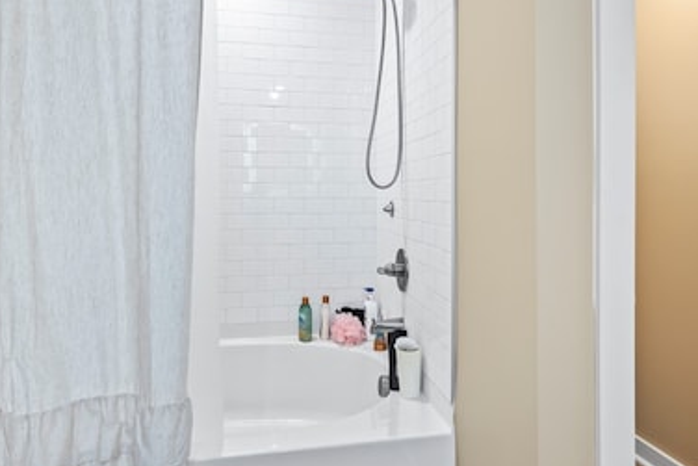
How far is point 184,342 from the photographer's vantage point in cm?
156

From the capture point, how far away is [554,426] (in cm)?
122

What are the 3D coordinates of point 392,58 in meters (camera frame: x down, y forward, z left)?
(-0.80, 2.54, -0.20)

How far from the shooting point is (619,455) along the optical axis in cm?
117

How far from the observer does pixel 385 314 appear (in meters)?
2.68

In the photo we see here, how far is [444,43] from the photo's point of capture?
70.7 inches

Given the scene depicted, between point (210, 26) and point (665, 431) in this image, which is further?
point (665, 431)

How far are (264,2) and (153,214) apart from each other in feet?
5.29

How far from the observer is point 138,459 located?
60.2 inches

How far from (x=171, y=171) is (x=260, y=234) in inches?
49.9

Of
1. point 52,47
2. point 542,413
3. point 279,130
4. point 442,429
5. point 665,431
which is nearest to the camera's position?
point 542,413

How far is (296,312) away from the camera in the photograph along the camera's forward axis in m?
2.81

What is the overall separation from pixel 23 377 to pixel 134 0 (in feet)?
3.33

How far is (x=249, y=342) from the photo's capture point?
2.68 meters

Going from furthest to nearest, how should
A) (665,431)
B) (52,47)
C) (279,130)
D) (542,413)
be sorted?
(279,130), (665,431), (52,47), (542,413)

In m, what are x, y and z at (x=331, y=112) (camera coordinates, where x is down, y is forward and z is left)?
(-0.61, 2.80, 0.09)

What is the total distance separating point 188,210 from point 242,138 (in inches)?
49.3

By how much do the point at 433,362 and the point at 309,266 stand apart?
105 cm

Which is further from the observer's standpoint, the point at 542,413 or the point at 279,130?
the point at 279,130

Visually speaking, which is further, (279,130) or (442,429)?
(279,130)

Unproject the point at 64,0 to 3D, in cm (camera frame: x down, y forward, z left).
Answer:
(-60, 145, 74)

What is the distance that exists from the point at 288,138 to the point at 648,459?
2.10 m

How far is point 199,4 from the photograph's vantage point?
5.01 feet
